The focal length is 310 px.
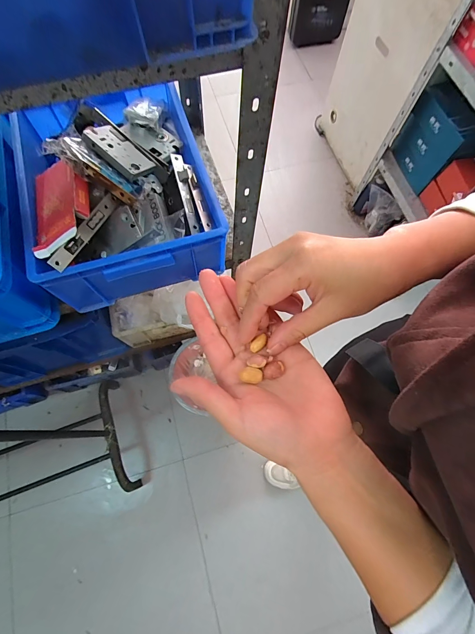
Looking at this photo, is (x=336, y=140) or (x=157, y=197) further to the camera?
(x=336, y=140)

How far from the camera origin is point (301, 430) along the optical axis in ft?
0.624

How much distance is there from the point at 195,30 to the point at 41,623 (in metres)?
1.438

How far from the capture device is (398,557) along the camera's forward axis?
174mm

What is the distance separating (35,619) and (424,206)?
185.7 centimetres

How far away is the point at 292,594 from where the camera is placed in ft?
3.305

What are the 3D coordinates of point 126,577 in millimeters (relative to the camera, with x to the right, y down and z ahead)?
(-347, 815, 958)

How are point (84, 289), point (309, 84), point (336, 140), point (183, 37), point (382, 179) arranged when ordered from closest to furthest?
point (183, 37)
point (84, 289)
point (382, 179)
point (336, 140)
point (309, 84)

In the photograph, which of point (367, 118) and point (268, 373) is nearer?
point (268, 373)

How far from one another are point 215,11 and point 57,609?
1415 millimetres

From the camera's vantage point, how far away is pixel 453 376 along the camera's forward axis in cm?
12.4

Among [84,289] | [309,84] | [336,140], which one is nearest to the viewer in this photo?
[84,289]

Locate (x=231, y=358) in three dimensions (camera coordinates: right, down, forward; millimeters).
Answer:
(-4, 30, 225)

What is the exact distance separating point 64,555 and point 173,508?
0.355 meters

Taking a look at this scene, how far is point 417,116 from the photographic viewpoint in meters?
1.039

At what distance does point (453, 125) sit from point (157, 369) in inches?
49.04

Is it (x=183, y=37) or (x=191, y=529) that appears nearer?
(x=183, y=37)

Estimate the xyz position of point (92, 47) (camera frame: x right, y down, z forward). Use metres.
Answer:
(-0.101, -0.187, 0.213)

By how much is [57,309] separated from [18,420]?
83.0cm

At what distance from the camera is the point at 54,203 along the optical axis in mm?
461

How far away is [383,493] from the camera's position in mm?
191

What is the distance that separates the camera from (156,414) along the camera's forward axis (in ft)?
3.704

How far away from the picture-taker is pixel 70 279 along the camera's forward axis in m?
0.452
